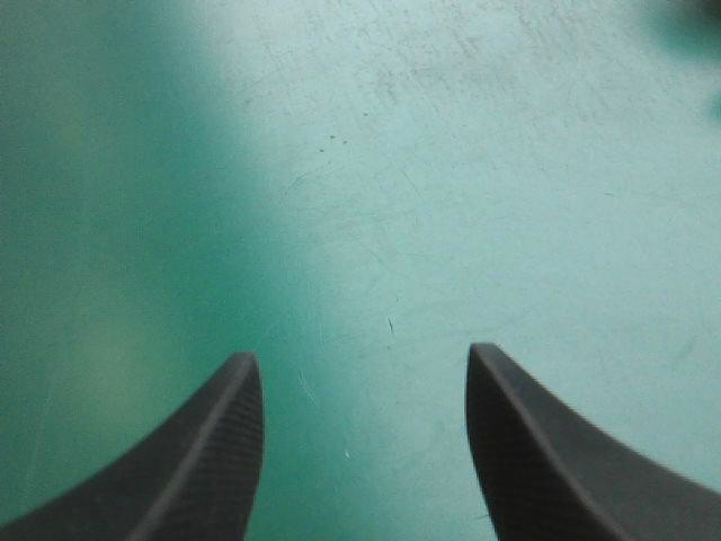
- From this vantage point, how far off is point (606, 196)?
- About 327mm.
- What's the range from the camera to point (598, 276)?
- About 300mm.
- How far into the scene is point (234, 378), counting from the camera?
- About 102mm.
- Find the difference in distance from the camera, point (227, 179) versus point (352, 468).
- About 110mm.
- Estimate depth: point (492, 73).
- About 395mm.
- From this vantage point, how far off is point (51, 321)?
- About 329mm.
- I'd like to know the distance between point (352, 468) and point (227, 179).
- About 203mm.
